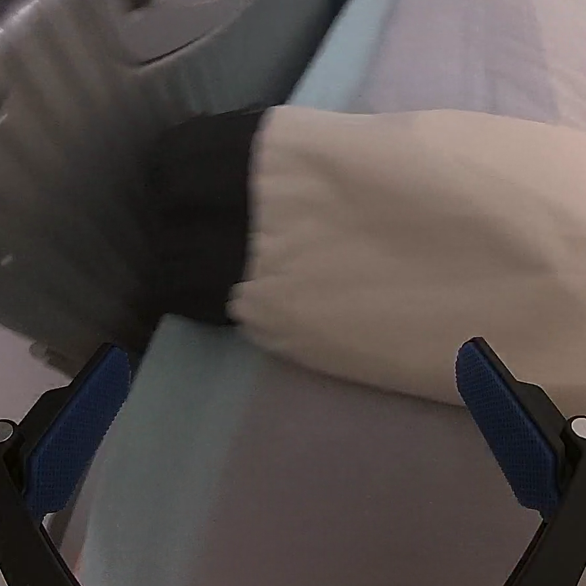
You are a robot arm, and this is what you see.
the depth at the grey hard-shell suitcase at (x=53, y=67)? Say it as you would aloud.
thirteen centimetres
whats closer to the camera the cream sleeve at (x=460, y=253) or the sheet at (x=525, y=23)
the cream sleeve
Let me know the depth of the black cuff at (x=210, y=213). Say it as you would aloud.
eighteen centimetres
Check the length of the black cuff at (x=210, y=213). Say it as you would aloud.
ten centimetres
